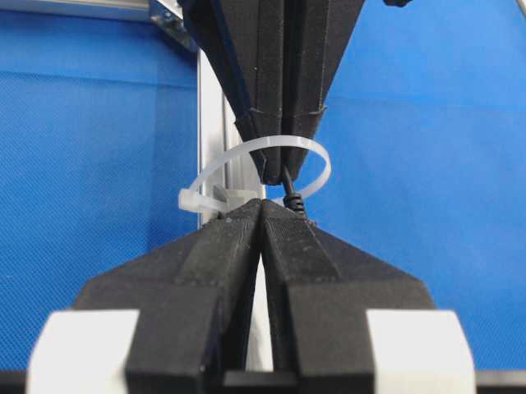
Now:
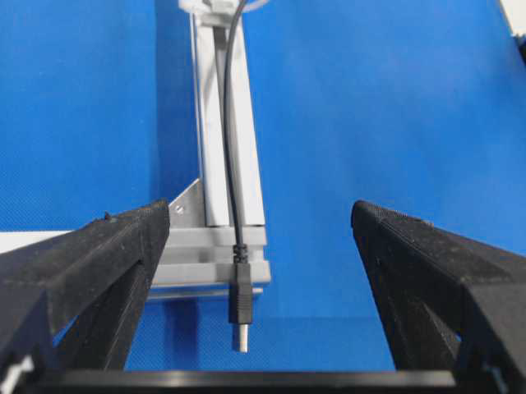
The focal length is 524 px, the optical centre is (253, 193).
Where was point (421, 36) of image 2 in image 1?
[514, 209]
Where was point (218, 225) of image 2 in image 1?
out of view
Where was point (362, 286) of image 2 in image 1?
out of view
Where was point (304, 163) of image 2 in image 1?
out of view
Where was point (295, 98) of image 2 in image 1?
hidden
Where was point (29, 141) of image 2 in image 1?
out of view
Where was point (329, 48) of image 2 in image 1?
[391, 234]
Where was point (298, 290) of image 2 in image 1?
out of view
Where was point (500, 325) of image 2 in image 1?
on the gripper
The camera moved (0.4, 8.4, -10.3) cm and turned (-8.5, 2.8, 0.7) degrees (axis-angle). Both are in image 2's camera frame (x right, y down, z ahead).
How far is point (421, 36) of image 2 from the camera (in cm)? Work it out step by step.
In image 1: (514, 209)
Lens distortion: small
With the camera's turn undone = (514, 209) rotated by (8.5, -2.8, -0.7) degrees = (484, 128)
Shift in y = 128 - 36 = 92 px
Pixels from centre = 128 - 193 = -65 px
Depth = (focal length × move down - pixels from centre × move ahead) / shift = (524 × 8.4 - (-65) × (-10.3)) / 92 = (4401.6 - 669.5) / 92 = 3732.1 / 92 = 40.6 cm
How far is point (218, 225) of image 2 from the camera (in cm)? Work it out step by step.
In image 1: out of view, so can't triangulate
Estimated depth ≈ 26.2 cm
